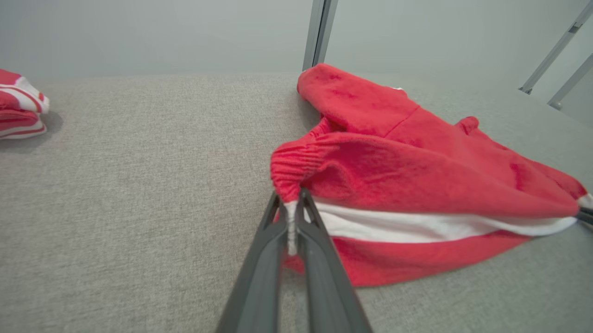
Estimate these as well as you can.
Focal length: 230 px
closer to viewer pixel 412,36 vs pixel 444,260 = pixel 444,260
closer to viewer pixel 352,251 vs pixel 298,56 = pixel 352,251
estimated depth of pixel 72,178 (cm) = 14.8
